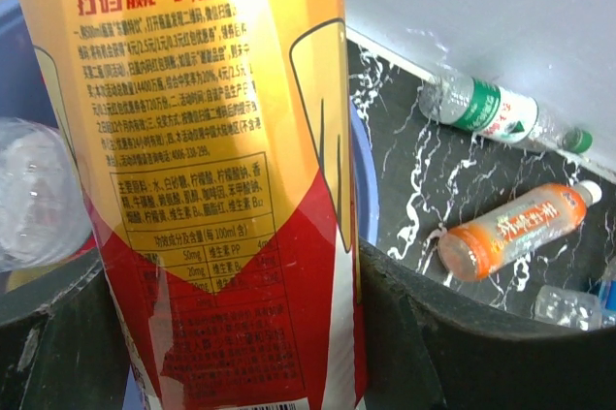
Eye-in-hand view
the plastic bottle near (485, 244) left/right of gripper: right
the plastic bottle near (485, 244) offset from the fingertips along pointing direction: 0.169 meters
